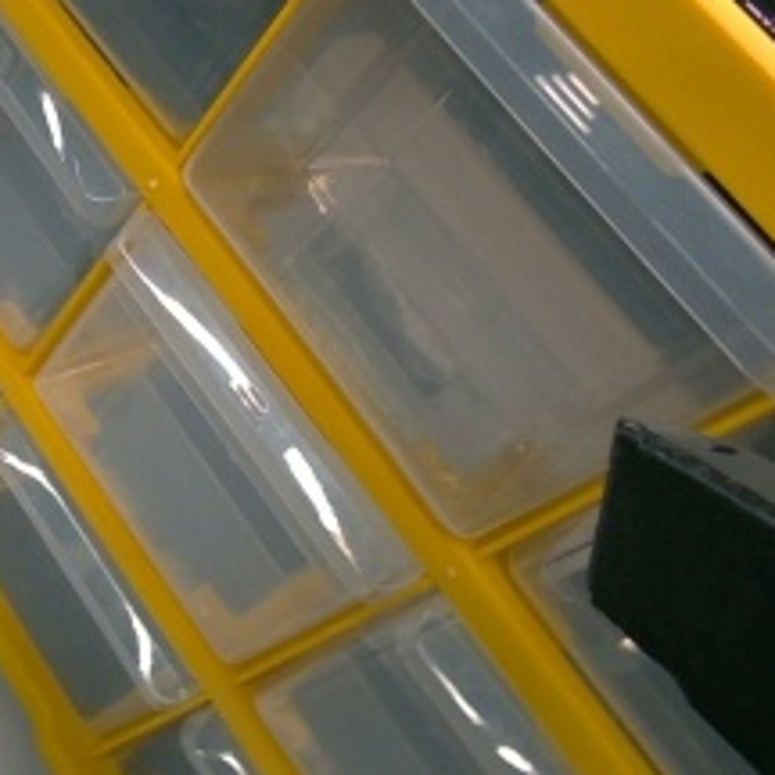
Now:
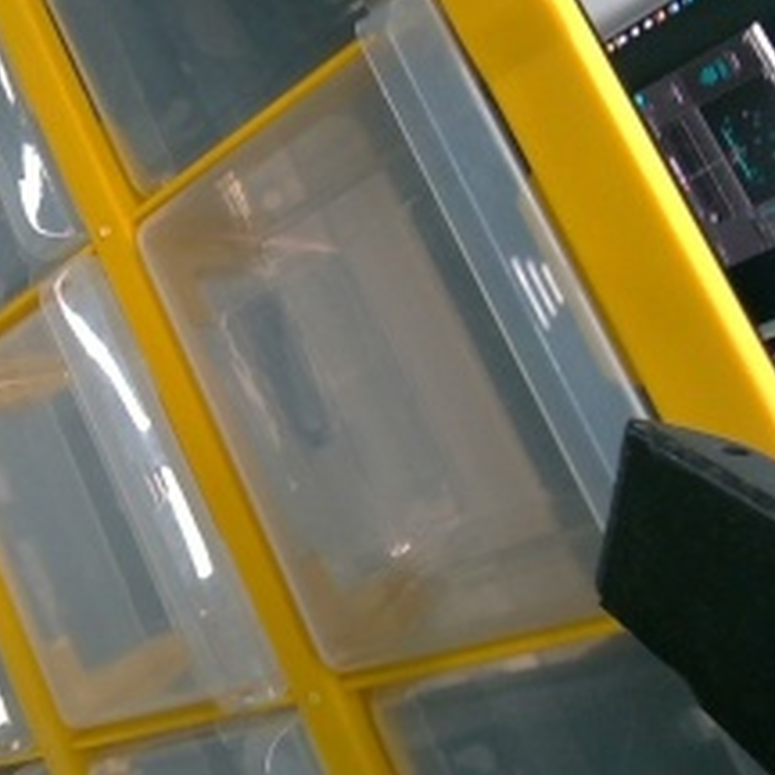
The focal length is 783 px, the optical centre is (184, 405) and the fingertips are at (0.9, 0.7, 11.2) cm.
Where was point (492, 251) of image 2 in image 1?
[515, 75]
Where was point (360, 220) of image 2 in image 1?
[400, 126]
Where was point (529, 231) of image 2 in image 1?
[549, 48]
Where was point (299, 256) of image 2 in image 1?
[350, 174]
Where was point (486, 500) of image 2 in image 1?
[596, 374]
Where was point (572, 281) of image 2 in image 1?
[605, 83]
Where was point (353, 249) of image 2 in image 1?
[403, 159]
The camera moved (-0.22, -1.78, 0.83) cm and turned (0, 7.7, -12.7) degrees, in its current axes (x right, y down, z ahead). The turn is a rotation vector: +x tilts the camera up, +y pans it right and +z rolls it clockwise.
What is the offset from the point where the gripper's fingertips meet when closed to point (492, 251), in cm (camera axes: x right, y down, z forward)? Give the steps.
Same point in image 1: (515, 75)
Lens distortion: small
With the camera's turn undone = (515, 75) rotated by (0, -7.7, 12.7) degrees = (458, 157)
Parallax in y = 157 - 251 = -94 px
Pixels from centre = 157 - 405 = -248 px
Depth = (focal length × move down - pixels from centre × move ahead) / parallax = (783 × (-1.78) - (-248) × 0.83) / (-94) = (-1393.74 - (-205.84)) / (-94) = -1187.9 / (-94) = 12.6 cm
Right of the camera = (x - centre x) × depth / focal length = (492 - 184) × 12.6 / 783 = 5.0 cm
Down from the camera = (y - centre y) × depth / focal length = (251 - 405) × 12.6 / 783 = -2.5 cm
From the fingertips = (right, down, depth) - fingertips = (5.0, -2.5, 12.6) - (0.9, 0.7, 11.2) = (4.1, -3.2, 1.4) cm
Is that point where the fingertips would close? no
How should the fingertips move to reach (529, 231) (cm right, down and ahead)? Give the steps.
Same point in image 1: (549, 48)
Lens distortion: small
With the camera's turn undone = (549, 48) rotated by (0, -7.7, 12.7) degrees = (493, 141)
Parallax in y = 141 - 231 = -90 px
Pixels from centre = 141 - 405 = -264 px
Depth = (focal length × move down - pixels from centre × move ahead) / parallax = (783 × (-1.78) - (-264) × 0.83) / (-90) = (-1393.74 - (-219.12)) / (-90) = -1174.62 / (-90) = 13.1 cm
Right of the camera = (x - centre x) × depth / focal length = (529 - 184) × 13.1 / 783 = 5.8 cm
Down from the camera = (y - centre y) × depth / focal length = (231 - 405) × 13.1 / 783 = -2.9 cm
From the fingertips = (right, down, depth) - fingertips = (5.8, -2.9, 13.1) - (0.9, 0.7, 11.2) = (4.9, -3.6, 1.9) cm
Is that point where the fingertips would close? no
